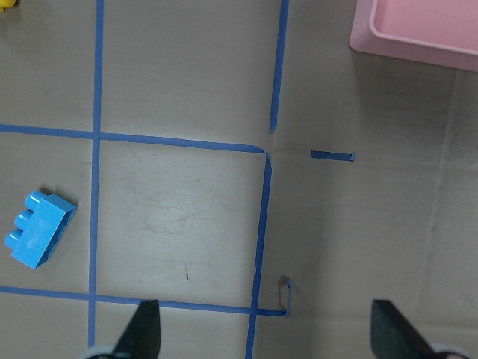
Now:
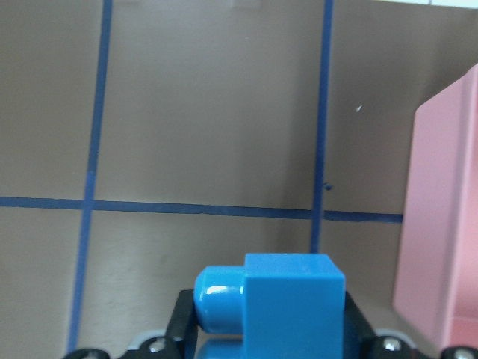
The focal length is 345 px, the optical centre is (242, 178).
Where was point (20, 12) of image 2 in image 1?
out of view
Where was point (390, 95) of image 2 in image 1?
out of view
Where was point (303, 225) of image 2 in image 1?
out of view
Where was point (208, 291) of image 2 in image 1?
moved
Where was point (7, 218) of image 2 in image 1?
out of view
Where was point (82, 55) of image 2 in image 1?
out of view
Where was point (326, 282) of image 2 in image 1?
moved
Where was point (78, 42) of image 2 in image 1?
out of view
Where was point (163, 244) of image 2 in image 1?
out of view
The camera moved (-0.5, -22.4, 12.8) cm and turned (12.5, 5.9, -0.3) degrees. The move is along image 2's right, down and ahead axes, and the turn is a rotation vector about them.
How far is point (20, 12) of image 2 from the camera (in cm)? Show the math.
Same point in image 1: out of view, so can't triangulate
Estimated depth ~ 35.6 cm
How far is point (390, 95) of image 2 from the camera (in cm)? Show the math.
Same point in image 1: out of view, so can't triangulate
Estimated depth ~ 38.5 cm
